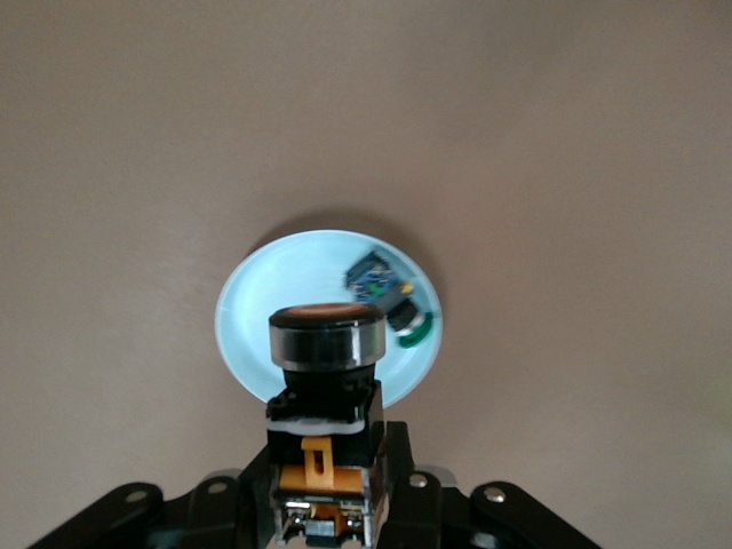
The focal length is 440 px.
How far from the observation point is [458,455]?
470 millimetres

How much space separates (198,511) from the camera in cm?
10.0

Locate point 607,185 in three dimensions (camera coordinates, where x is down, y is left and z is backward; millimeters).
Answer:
(-74, -189, -349)

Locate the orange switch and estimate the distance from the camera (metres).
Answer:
(327, 343), 0.117 metres

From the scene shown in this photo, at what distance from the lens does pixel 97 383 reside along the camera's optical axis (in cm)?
40.9

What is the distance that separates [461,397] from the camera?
43.6cm

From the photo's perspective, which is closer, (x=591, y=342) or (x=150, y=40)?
(x=150, y=40)

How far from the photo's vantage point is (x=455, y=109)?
1.047 feet

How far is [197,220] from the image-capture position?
34.6cm

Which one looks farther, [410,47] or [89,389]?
[89,389]

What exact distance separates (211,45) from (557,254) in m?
0.308

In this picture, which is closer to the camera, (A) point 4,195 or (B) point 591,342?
(A) point 4,195

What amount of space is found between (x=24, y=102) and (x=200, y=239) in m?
0.146

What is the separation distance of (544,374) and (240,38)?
0.384 meters

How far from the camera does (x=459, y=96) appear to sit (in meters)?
0.315

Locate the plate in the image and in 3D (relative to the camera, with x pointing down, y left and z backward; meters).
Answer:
[245,331], at (0.045, 0.109, -0.387)

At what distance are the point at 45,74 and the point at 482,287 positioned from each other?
14.13 inches

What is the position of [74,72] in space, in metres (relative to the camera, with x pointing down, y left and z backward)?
(-0.140, 0.199, -0.297)

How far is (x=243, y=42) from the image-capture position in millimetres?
294
